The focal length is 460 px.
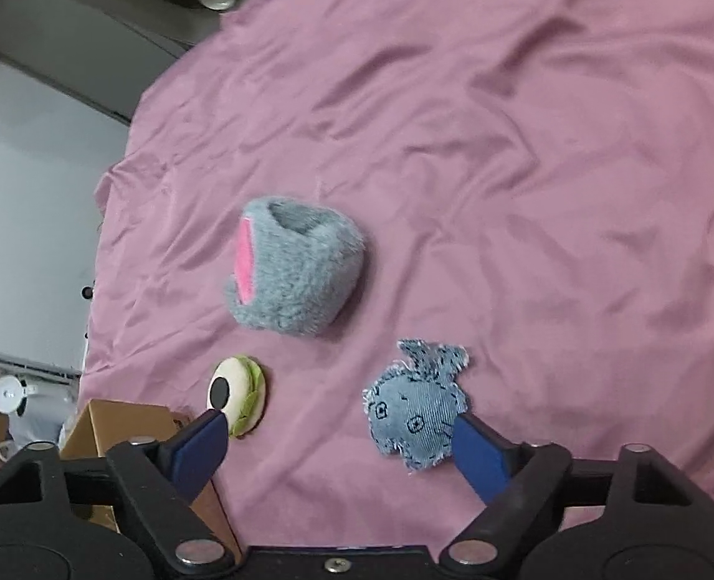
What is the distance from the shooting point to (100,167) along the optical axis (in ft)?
4.75

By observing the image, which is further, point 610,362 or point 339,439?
point 339,439

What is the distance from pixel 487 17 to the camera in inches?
11.28

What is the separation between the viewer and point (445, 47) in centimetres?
29.7

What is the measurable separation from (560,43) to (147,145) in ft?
1.55

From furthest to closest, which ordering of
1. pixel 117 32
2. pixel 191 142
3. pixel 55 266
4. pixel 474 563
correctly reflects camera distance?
pixel 55 266 > pixel 117 32 > pixel 191 142 > pixel 474 563

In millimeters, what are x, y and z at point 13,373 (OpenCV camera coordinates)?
(-1167, 275, 1249)

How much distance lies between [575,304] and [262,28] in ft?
1.44

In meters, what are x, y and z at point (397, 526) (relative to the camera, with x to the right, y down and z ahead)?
(0.024, 0.132, 0.236)

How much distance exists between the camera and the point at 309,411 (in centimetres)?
29.6

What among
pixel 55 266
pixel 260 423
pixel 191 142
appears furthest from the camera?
pixel 55 266

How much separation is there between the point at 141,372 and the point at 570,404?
39.4cm

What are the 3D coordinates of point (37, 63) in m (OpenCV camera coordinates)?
(-1.060, -0.778, 1.150)

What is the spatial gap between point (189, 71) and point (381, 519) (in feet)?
1.84

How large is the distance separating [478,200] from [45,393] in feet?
4.79

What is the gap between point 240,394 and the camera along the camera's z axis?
1.027 feet

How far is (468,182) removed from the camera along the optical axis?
263mm

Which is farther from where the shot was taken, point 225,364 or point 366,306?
point 225,364

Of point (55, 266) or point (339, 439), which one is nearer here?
point (339, 439)

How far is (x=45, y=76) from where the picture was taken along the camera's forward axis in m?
1.23

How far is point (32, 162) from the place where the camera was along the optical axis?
1219mm

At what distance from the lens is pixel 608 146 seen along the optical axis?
22.1 centimetres

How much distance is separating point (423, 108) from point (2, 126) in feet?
4.95
